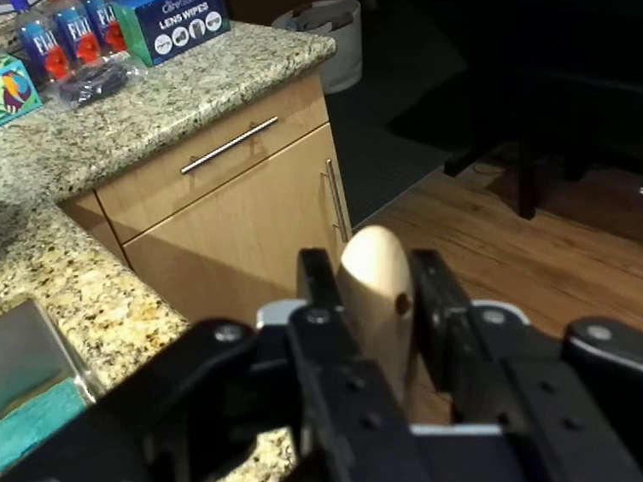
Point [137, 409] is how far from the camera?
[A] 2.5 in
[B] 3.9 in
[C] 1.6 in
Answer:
[B]
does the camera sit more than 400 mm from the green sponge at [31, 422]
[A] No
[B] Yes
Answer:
[B]
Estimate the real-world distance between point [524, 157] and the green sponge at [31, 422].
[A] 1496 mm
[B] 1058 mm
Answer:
[A]
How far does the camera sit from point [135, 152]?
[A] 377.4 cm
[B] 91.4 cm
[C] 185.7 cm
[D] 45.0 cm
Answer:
[B]
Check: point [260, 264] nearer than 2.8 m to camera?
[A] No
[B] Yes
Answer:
[B]
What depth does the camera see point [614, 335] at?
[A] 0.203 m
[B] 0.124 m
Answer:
[B]
